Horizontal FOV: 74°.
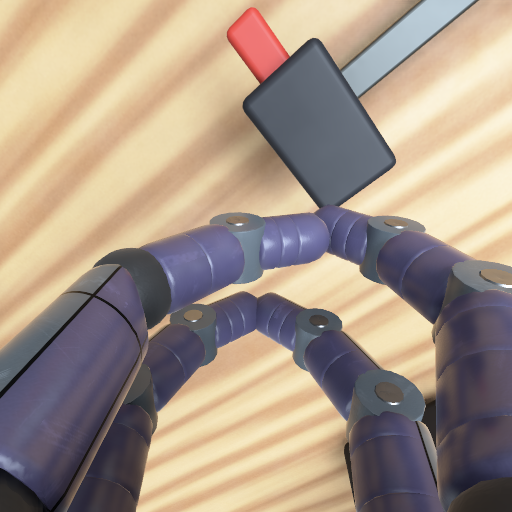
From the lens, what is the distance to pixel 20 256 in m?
0.35

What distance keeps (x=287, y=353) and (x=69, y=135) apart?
31.0cm

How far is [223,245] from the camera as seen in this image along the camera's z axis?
10.4 centimetres

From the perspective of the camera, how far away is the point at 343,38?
0.851 feet

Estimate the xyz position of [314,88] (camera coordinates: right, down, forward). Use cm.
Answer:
(2.9, -8.4, 17.2)

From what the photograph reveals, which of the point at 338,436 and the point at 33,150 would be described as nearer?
the point at 33,150

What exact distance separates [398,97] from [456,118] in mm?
52

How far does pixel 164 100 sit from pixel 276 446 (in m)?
0.44

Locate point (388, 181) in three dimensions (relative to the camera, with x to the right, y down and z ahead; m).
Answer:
(0.118, -0.067, 0.305)

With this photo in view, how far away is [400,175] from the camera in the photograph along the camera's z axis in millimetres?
302

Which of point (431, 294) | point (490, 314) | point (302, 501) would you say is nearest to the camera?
point (490, 314)

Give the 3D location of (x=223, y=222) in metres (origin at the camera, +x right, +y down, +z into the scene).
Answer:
(-0.011, -0.011, 0.115)

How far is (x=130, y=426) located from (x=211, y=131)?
0.25m

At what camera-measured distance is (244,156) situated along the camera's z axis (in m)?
0.30

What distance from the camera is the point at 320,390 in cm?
41.8

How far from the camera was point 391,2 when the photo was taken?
0.816 feet

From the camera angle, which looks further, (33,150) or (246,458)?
(246,458)

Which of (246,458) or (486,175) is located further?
(246,458)

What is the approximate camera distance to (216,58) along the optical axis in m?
0.27

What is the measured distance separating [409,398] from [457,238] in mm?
272

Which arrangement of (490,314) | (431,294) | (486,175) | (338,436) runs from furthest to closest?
(338,436)
(486,175)
(431,294)
(490,314)

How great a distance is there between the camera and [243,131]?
0.954ft

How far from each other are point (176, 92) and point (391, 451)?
0.931 feet
